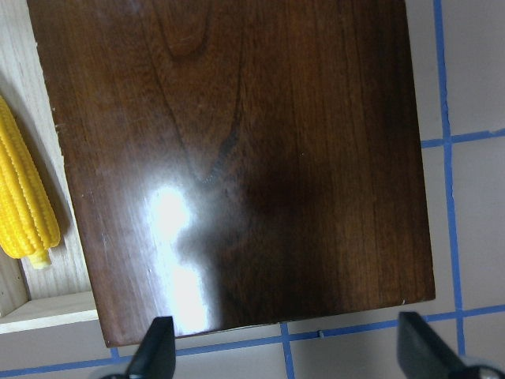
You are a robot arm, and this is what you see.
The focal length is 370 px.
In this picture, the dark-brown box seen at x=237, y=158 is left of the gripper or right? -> left
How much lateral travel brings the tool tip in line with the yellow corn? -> left by 11.1 inches
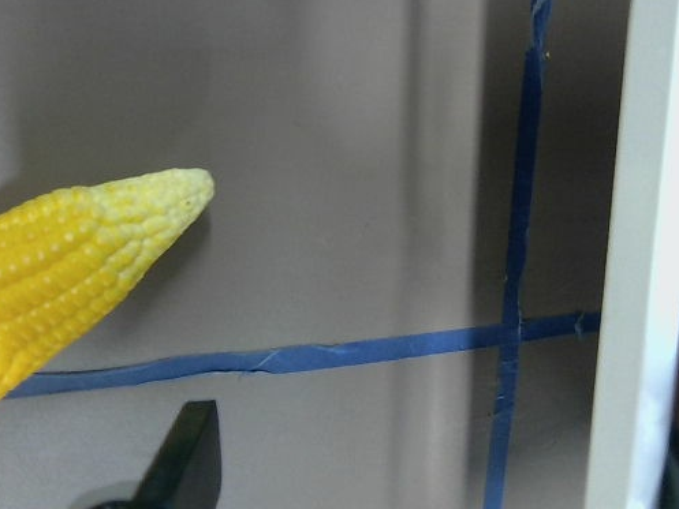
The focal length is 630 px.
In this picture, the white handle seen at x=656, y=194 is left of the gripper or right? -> right
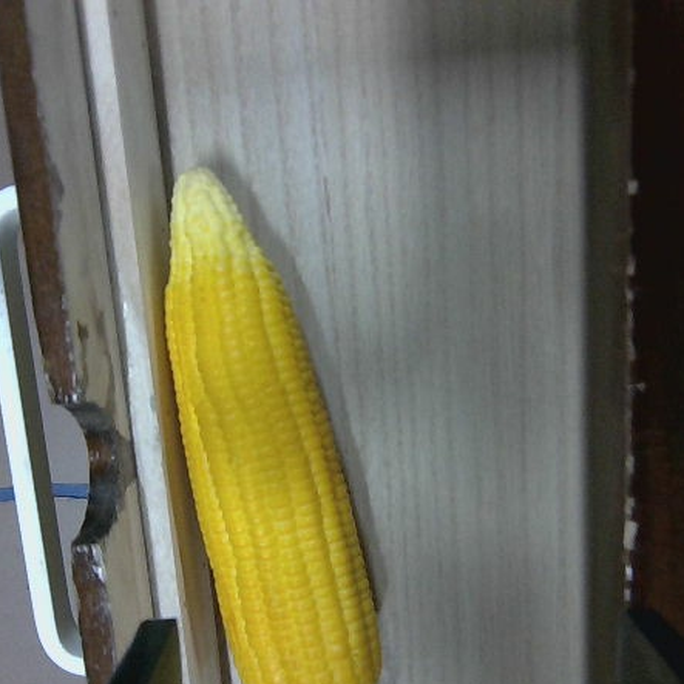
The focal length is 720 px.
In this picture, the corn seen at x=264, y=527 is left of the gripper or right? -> left
